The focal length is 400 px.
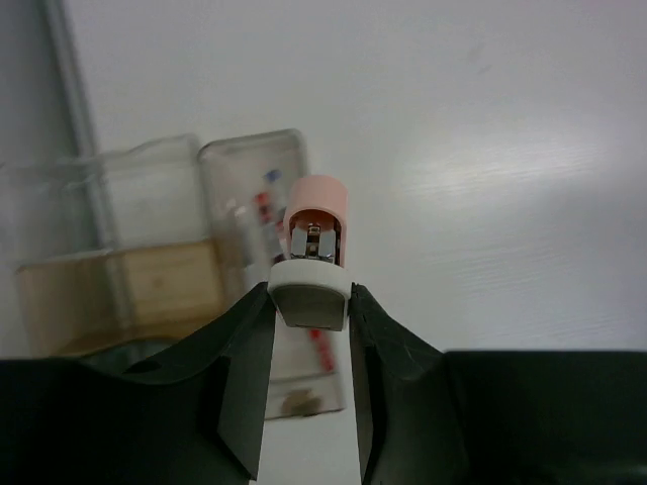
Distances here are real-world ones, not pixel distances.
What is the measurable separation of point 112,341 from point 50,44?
0.998ft

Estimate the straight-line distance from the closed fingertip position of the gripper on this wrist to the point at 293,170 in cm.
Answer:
22.8

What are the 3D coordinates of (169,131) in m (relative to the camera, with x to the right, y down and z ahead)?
(-0.144, -0.101, 0.359)

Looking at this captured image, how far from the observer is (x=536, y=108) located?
0.350 meters

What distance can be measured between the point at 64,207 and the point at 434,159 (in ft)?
1.128

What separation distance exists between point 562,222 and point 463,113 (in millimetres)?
136

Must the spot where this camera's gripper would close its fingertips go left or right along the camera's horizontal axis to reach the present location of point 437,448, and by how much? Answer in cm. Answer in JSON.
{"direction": "right", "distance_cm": 1.9}

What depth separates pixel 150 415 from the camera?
0.049 meters

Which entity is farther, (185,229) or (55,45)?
(55,45)

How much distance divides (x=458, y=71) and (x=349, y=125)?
10.7 cm

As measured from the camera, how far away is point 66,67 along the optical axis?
0.382 meters

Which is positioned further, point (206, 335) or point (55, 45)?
point (55, 45)

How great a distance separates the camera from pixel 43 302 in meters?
0.325

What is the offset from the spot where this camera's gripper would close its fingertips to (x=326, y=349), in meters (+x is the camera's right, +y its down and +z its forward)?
(0.005, 0.082, 0.226)

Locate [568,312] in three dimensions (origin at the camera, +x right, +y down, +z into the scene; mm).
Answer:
(228, 66, 371)

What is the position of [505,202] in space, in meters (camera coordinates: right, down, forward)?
(0.163, -0.037, 0.361)

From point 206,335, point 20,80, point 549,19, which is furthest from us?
point 20,80

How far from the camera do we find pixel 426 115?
1.158ft

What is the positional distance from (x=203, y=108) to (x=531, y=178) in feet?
0.995

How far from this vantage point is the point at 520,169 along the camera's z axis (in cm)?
35.7

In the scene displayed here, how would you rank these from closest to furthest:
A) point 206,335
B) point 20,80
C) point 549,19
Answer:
point 206,335
point 549,19
point 20,80

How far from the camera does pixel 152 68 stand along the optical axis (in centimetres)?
35.2

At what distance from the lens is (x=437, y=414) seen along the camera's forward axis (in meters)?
0.044

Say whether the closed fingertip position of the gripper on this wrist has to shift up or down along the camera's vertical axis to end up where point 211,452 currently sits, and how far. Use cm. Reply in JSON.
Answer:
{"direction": "down", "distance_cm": 2.1}

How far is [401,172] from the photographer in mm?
359

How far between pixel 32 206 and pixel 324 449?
0.347 m

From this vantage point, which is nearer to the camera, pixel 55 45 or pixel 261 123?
pixel 261 123
